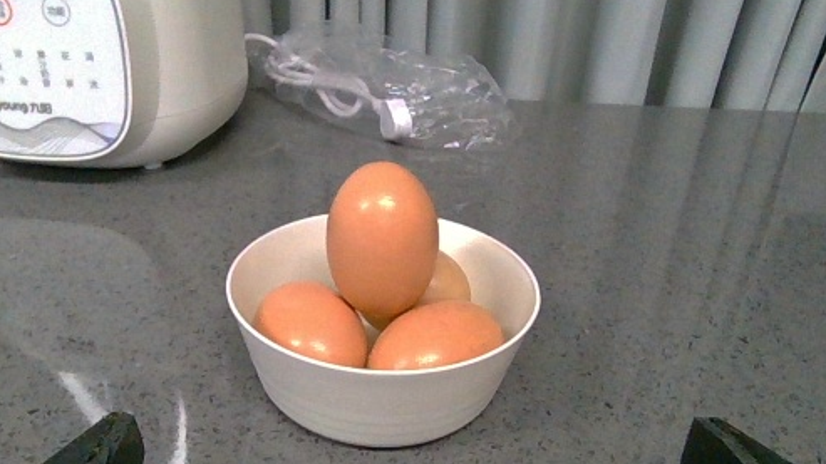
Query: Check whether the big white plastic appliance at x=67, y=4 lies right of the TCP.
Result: No
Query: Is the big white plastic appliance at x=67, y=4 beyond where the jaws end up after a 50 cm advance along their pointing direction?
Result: No
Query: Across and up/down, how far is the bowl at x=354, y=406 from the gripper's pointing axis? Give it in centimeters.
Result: Left: 0.6 cm; down: 7.5 cm
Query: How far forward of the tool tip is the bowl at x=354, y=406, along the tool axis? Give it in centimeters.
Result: Roughly 9.4 cm
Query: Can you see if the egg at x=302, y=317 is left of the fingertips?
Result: Yes
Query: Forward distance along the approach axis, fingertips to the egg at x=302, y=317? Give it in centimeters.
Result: Roughly 12.9 cm
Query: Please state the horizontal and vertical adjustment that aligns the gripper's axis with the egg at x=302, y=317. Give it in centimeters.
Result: Left: 2.4 cm; down: 6.2 cm
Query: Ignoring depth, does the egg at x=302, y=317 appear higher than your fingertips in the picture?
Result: Yes
